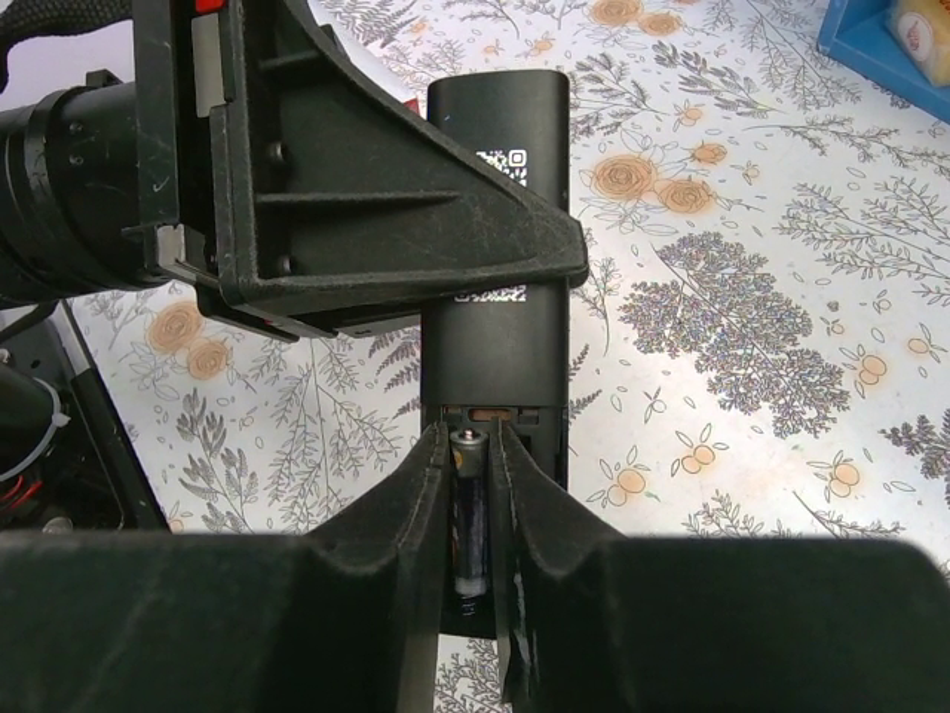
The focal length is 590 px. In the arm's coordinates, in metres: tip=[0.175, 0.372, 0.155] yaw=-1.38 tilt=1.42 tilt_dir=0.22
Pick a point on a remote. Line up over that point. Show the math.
Remote: at (498, 349)
Spot straight below the gripper: (470, 438)
Offset right in the image ≈ 0.009 m
Offset up in the image ≈ 0.019 m
Image right, in the arm's axes = (cos(yaw), sin(yaw)) = (cos(-1.38), sin(-1.38)) = (0.190, -0.982)
Image up, in the arm's axes = (-sin(yaw), cos(yaw)) = (0.982, 0.190)
Move = offset right × image right + offset up × image up = 0.009 × (0.190, -0.982) + 0.019 × (0.982, 0.190) = (0.020, -0.005) m
Goal = tip + move = (0.175, 0.372) + (0.020, -0.005) = (0.195, 0.367) m
Distance to move = √(0.020² + (-0.005)²) = 0.021 m
Lined up before the move (within 0.02 m)? 0.021 ≥ 0.02, so no
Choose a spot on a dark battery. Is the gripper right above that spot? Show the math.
Dark battery: at (469, 511)
Spot straight below the gripper: (470, 438)
Offset right in the image ≈ 0.001 m
Offset up in the image ≈ -0.021 m
Image right, in the arm's axes = (cos(yaw), sin(yaw)) = (cos(-1.38), sin(-1.38)) = (0.190, -0.982)
Image up, in the arm's axes = (-sin(yaw), cos(yaw)) = (0.982, 0.190)
Move = offset right × image right + offset up × image up = 0.001 × (0.190, -0.982) + (-0.021) × (0.982, 0.190) = (-0.020, -0.005) m
Goal = tip + move = (0.175, 0.372) + (-0.020, -0.005) = (0.155, 0.367) m
Distance to move = √((-0.020)² + (-0.005)²) = 0.021 m
Lined up (within 0.02 m)? 0.021 ≥ 0.02, so no
